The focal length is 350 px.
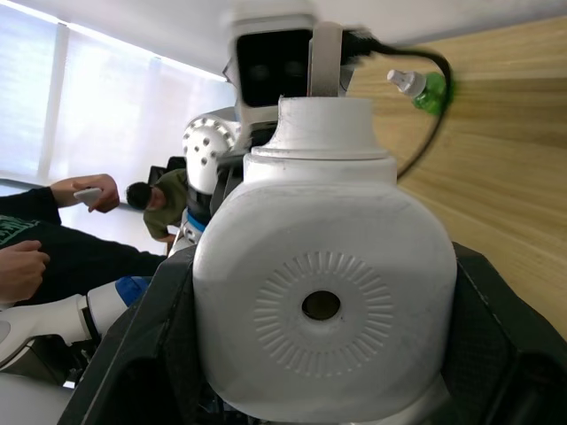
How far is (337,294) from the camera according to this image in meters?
0.07

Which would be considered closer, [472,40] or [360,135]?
[360,135]

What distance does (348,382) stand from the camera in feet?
0.25

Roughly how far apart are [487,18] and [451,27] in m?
0.06

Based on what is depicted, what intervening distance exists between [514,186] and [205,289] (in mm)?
323

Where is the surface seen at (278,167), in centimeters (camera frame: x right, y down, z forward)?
(-0.1, -1.0, 7.5)

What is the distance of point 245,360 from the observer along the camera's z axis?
0.07m

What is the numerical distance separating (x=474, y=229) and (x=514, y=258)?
0.159 feet

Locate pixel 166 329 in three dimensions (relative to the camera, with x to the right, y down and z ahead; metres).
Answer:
(-0.021, 0.020, 0.061)

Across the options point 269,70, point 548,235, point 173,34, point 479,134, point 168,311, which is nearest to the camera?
point 168,311

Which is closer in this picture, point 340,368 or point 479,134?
point 340,368

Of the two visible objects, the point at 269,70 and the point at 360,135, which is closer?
the point at 360,135

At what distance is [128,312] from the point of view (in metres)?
0.07

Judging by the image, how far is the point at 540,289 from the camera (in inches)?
10.57

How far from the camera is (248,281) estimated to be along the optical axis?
7.1cm

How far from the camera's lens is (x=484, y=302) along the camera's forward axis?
0.213 feet

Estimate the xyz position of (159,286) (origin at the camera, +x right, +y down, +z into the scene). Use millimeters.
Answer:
(-26, 15, 72)

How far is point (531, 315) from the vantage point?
0.202ft

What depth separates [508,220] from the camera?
303mm

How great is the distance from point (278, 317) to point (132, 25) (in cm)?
118.9

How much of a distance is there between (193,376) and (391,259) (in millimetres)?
48

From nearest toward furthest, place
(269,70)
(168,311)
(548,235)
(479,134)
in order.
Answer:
(168,311), (269,70), (548,235), (479,134)

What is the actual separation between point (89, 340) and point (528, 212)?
42.0cm
